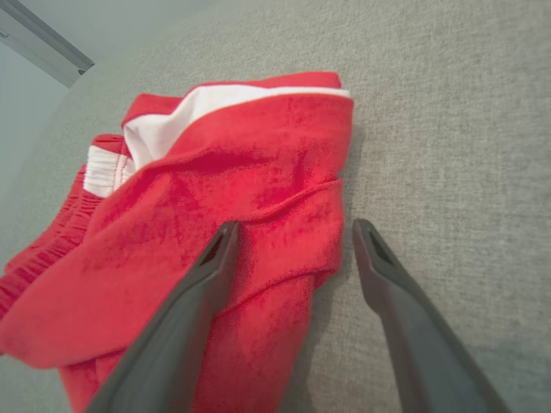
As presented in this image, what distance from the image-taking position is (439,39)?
133 mm

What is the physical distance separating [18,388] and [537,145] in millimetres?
324

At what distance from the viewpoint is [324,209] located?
10.2 cm

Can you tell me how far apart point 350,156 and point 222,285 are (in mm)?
80

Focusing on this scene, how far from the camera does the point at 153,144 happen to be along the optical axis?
0.416ft

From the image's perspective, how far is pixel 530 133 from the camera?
0.096m

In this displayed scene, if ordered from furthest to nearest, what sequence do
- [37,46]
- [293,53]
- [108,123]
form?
[37,46]
[108,123]
[293,53]

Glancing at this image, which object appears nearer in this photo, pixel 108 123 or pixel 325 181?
pixel 325 181

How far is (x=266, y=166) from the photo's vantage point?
106 millimetres

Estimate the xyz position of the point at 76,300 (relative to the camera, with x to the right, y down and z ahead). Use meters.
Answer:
(-0.071, 0.034, 0.102)

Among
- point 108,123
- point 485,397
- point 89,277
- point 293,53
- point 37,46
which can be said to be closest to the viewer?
point 485,397

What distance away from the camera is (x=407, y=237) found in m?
0.103

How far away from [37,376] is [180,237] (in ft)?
0.579

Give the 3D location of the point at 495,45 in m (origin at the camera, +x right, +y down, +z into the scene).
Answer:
(0.097, -0.072, 0.118)

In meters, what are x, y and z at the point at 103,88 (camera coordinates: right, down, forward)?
(-0.206, -0.142, 0.340)

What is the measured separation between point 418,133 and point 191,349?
0.376 ft

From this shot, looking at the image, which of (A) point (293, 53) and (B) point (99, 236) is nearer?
(B) point (99, 236)

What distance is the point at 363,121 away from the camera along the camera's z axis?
133 millimetres

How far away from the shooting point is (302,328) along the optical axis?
0.317ft

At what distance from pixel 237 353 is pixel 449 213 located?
87 millimetres

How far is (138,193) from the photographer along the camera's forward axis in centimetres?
11.1

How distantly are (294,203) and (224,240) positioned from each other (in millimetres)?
28

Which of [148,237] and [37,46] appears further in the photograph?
[37,46]
